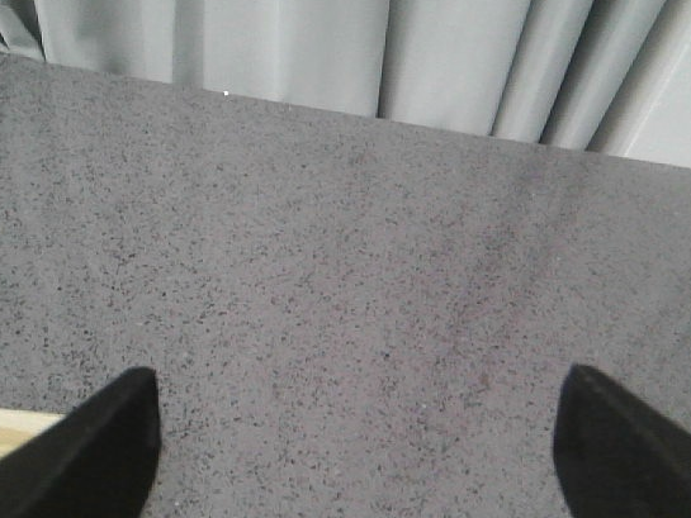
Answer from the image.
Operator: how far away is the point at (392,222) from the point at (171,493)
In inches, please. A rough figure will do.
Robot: 10 inches
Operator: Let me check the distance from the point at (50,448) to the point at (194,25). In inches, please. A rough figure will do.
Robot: 21 inches
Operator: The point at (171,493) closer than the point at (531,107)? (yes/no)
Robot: yes
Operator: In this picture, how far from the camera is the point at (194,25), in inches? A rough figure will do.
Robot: 22 inches
